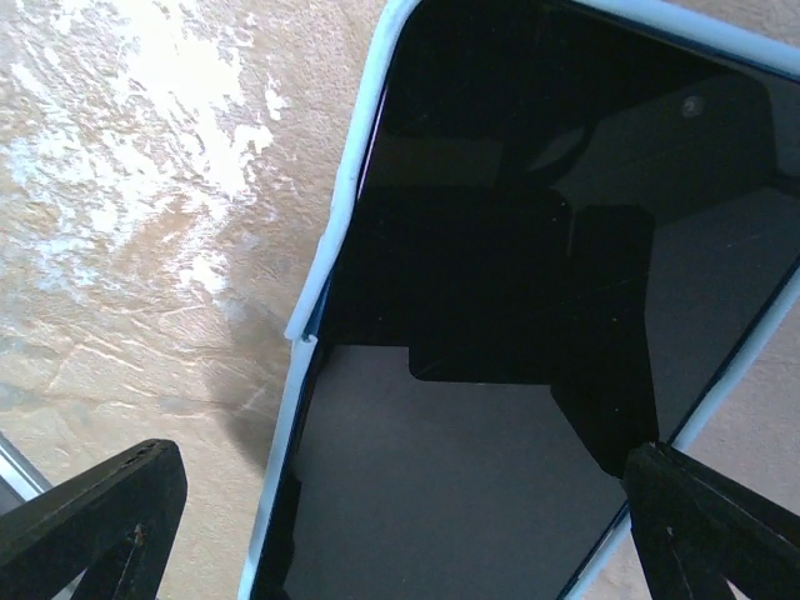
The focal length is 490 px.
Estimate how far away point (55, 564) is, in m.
0.062
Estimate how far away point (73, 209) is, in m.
0.090
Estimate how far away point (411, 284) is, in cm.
8.8
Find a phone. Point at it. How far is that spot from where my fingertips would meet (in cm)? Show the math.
Where the fingertips would meet: at (403, 467), depth ~ 9.6 cm
Phone: at (554, 269), depth ~ 8.5 cm
Ahead = object depth - fingertip depth = 8.5 - 9.6 = -1.1 cm
Right of the fingertips ~ 2.6 cm
Down from the fingertips ~ -3.8 cm
Straight-line distance = sqrt(ahead**2 + right**2 + down**2) = sqrt((-1.1)**2 + 2.6**2 + (-3.8)**2) = 4.7 cm
